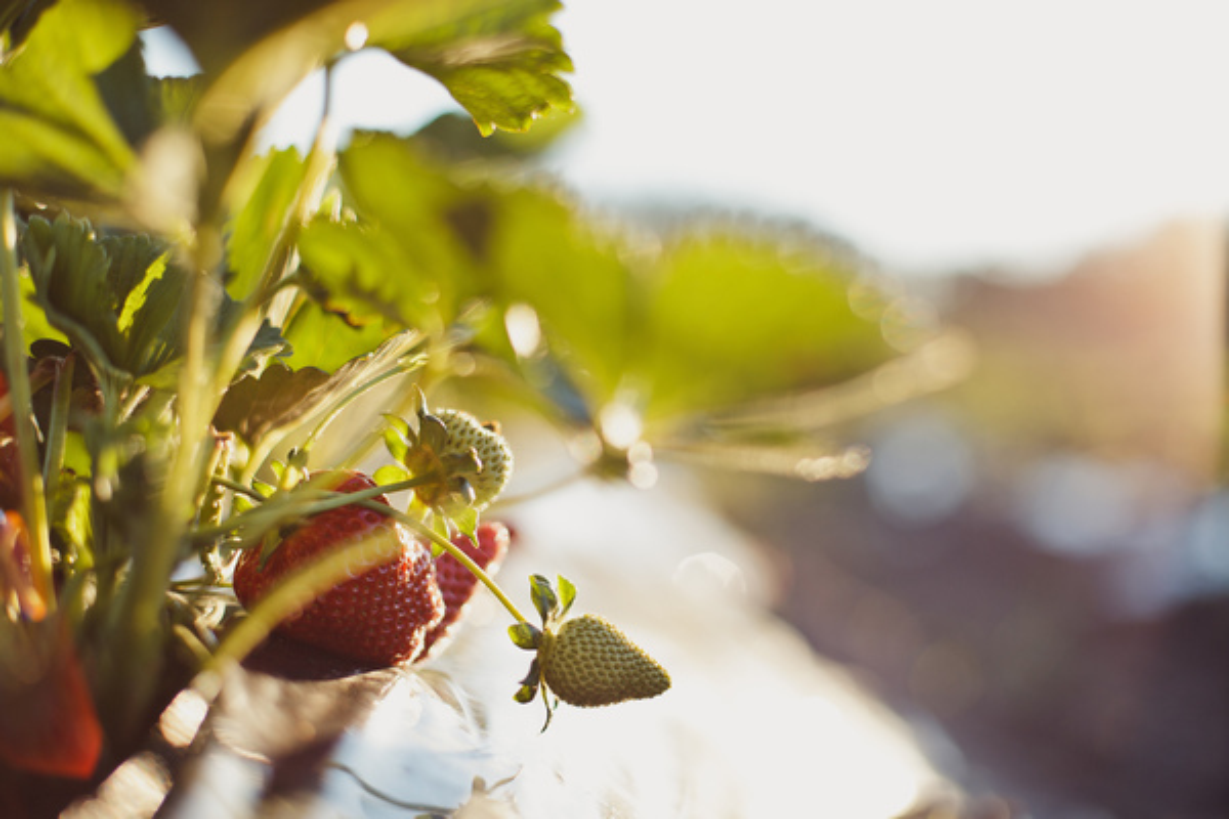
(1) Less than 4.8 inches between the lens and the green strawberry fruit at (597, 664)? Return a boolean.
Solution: False
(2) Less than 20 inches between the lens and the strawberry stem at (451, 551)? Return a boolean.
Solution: True
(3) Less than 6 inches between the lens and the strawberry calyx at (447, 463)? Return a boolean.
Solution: False
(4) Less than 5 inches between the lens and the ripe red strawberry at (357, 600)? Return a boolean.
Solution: False
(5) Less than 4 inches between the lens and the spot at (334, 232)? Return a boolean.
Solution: False
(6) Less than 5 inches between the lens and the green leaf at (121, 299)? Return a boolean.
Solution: False
